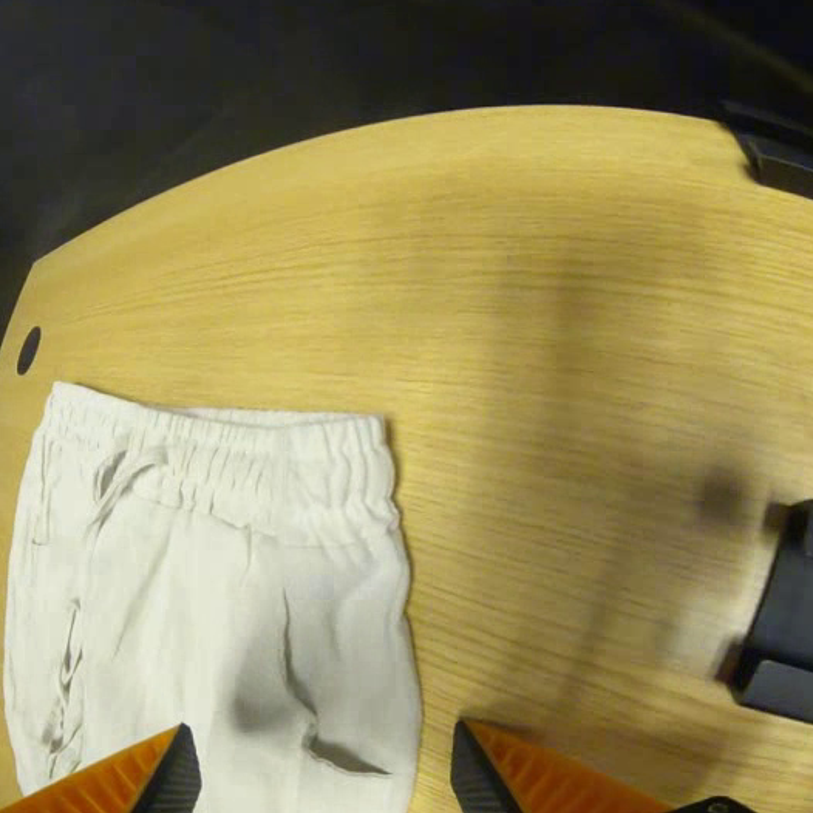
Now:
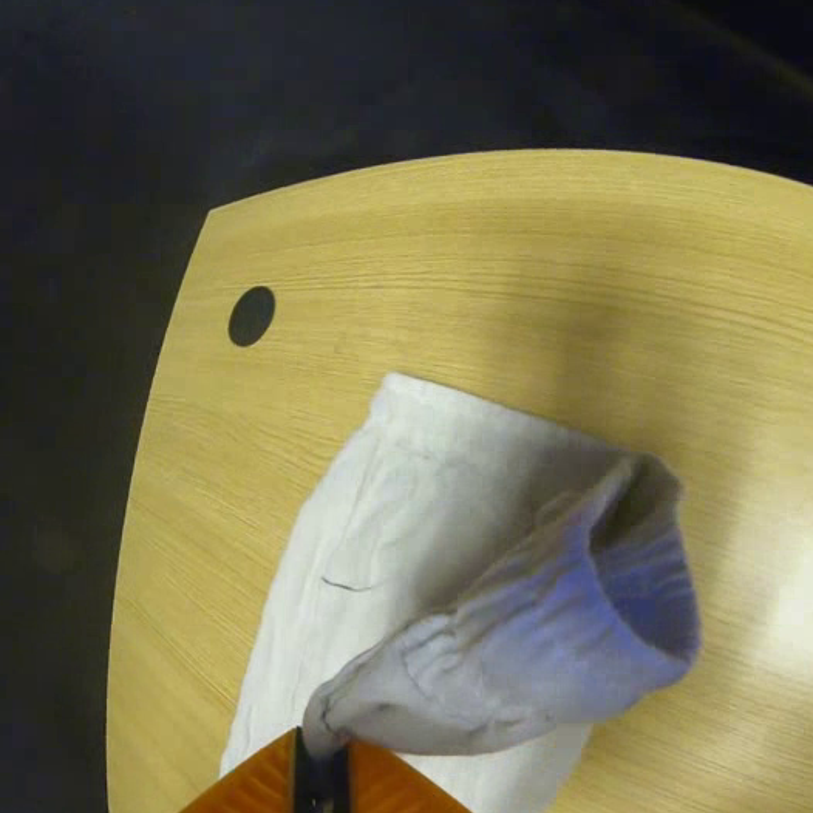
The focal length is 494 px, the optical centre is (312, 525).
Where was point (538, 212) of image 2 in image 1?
[175, 234]
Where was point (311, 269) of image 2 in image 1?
[63, 308]
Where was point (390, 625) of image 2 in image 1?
[54, 571]
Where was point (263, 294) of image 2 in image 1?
[37, 332]
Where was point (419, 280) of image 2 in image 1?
[103, 307]
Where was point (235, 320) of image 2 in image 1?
[22, 354]
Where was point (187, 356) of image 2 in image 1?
[2, 384]
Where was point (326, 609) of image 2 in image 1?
[31, 566]
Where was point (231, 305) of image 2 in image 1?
[22, 341]
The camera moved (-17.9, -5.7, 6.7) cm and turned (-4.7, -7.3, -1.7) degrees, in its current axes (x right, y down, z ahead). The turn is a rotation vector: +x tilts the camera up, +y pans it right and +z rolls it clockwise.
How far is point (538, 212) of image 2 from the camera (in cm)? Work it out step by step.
In image 1: (175, 234)
Lens distortion: too large to triangulate
Estimated depth ≈ 20.2 cm
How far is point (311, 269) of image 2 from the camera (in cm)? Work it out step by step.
In image 1: (63, 308)
Lens distortion: too large to triangulate
Estimated depth ≈ 32.6 cm
